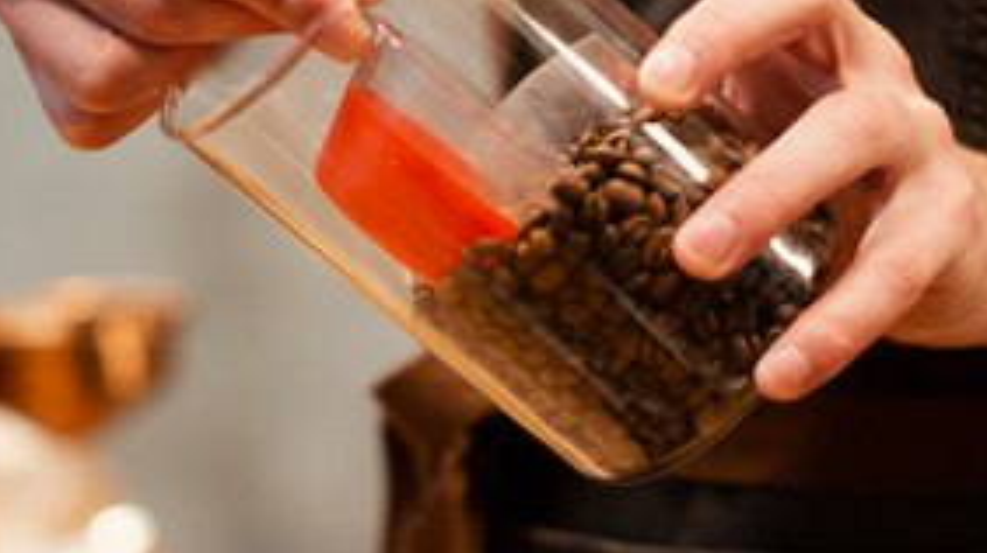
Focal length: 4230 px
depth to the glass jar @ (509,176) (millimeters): 1026
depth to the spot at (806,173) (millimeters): 1039
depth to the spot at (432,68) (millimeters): 1029
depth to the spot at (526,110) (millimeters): 1042
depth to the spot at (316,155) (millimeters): 1033
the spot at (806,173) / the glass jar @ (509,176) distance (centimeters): 7.4
